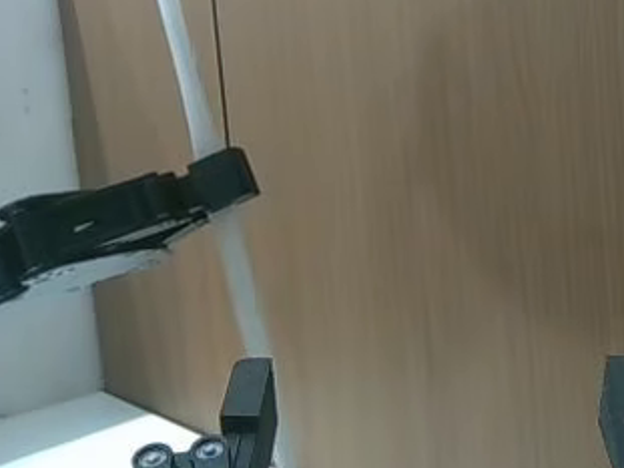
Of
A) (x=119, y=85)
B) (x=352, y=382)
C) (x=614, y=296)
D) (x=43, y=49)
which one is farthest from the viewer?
(x=43, y=49)

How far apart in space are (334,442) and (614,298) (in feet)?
1.01

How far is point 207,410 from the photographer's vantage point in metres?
0.83

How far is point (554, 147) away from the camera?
1.437ft

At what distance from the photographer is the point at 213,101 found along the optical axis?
2.354 ft

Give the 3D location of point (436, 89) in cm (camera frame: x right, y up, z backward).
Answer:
(8.1, 9.4, -50.4)

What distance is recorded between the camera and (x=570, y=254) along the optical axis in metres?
0.44

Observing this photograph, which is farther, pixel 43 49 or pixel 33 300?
pixel 43 49

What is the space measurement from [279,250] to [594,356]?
12.04 inches

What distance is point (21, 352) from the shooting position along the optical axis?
0.95 metres

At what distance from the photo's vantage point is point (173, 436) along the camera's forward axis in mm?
838

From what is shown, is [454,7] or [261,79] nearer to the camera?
[454,7]

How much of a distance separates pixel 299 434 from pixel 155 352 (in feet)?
0.86

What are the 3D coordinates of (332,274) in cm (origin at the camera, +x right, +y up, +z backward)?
(1.7, -3.1, -62.4)

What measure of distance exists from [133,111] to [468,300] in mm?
474

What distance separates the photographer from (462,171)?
498 mm

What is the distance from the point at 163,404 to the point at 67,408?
0.13 meters

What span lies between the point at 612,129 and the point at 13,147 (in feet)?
2.36

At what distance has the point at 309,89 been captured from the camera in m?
0.61

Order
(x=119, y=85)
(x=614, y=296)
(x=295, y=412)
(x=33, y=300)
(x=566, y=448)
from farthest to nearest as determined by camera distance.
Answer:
(x=119, y=85) → (x=295, y=412) → (x=566, y=448) → (x=614, y=296) → (x=33, y=300)

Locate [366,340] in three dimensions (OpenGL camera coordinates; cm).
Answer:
(4.2, -8.1, -60.3)

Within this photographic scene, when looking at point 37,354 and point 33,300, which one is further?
point 37,354

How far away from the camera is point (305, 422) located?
68.5 cm
